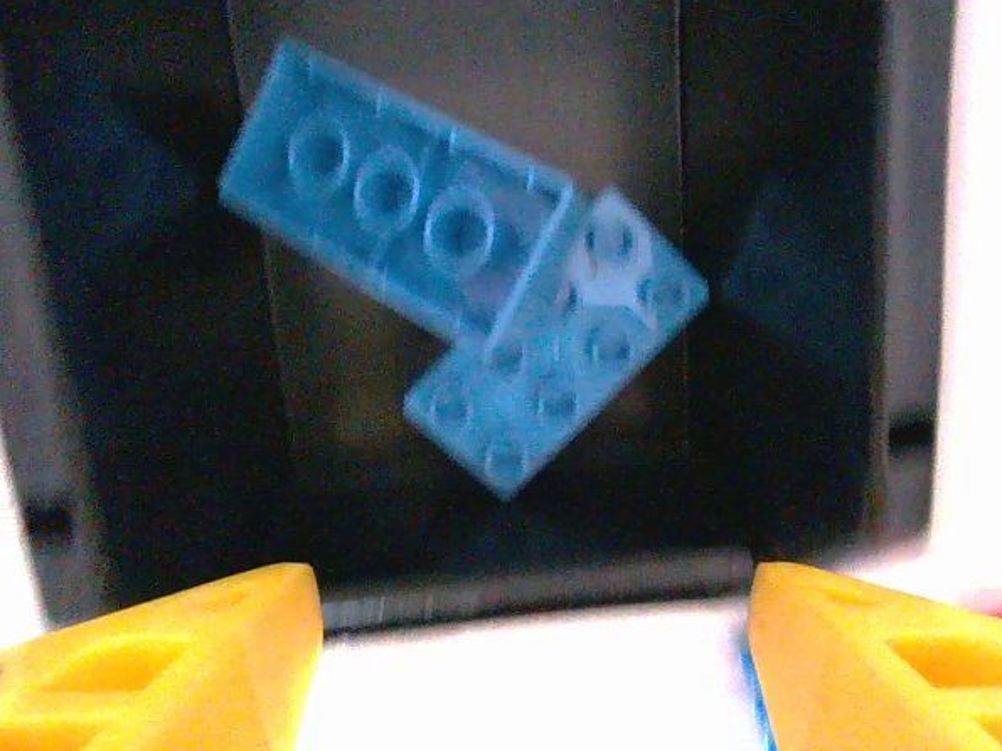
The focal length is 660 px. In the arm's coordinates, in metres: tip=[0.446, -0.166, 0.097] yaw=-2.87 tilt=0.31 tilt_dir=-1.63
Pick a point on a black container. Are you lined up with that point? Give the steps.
Black container: pixel (204, 388)
Going straight down, the gripper lands at: (507, 471)
Gap right in the picture ≈ -0.057 m
Gap up in the picture ≈ 0.024 m
Picture right, in the arm's axes = (cos(yaw), sin(yaw)) = (cos(-2.87), sin(-2.87)) = (-0.963, -0.268)
Picture up, in the arm's axes = (-sin(yaw), cos(yaw)) = (0.268, -0.963)
Move = gap right × picture right + gap up × picture up = -0.057 × (-0.963, -0.268) + 0.024 × (0.268, -0.963) = (0.061, -0.008) m
New position = tip + move = (0.446, -0.166) + (0.061, -0.008) = (0.507, -0.174) m
Distance to move = √(0.061² + (-0.008)²) = 0.062 m
Lined up (within 0.02 m)? 0.062 ≥ 0.02, so no
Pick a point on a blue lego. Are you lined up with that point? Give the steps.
Blue lego: pixel (502, 404)
Going straight down, the gripper lands at: (507, 471)
Gap right in the picture ≈ -0.001 m
Gap up in the picture ≈ 0.016 m
Picture right, in the arm's axes = (cos(yaw), sin(yaw)) = (cos(-2.87), sin(-2.87)) = (-0.963, -0.268)
Picture up, in the arm's axes = (-sin(yaw), cos(yaw)) = (0.268, -0.963)
Move = gap right × picture right + gap up × picture up = -0.001 × (-0.963, -0.268) + 0.016 × (0.268, -0.963) = (0.005, -0.015) m
New position = tip + move = (0.446, -0.166) + (0.005, -0.015) = (0.451, -0.181) m
Distance to move = √(0.005² + (-0.015)²) = 0.016 m
Lined up (within 0.02 m)? 0.016 < 0.02, so yes
